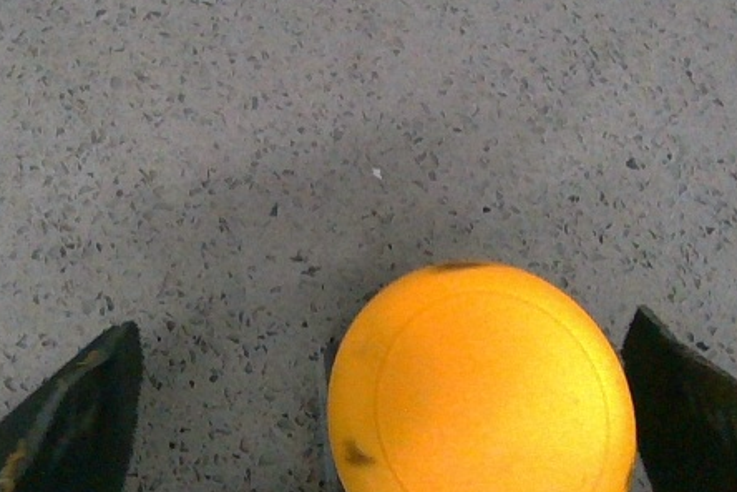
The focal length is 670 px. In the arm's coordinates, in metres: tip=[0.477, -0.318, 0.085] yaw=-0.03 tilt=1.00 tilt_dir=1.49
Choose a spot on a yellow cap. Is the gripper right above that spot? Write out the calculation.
Yellow cap: at (480, 419)
Spot straight below the gripper: (367, 338)
Gap right in the image ≈ 0.008 m
Gap up in the image ≈ -0.015 m
Image right, in the arm's axes = (cos(yaw), sin(yaw)) = (cos(-0.03), sin(-0.03)) = (1.000, -0.030)
Image up, in the arm's axes = (-sin(yaw), cos(yaw)) = (0.030, 1.000)
Move = gap right * image right + gap up * image up = 0.008 * (1.000, -0.030) + (-0.015) * (0.030, 1.000) = (0.008, -0.015) m
New position = tip + move = (0.477, -0.318) + (0.008, -0.015) = (0.485, -0.333) m
Length of the move = sqrt(0.008^2 + (-0.015)^2) = 0.017 m
Lined up (within 0.02 m)? 0.017 < 0.02, so yes
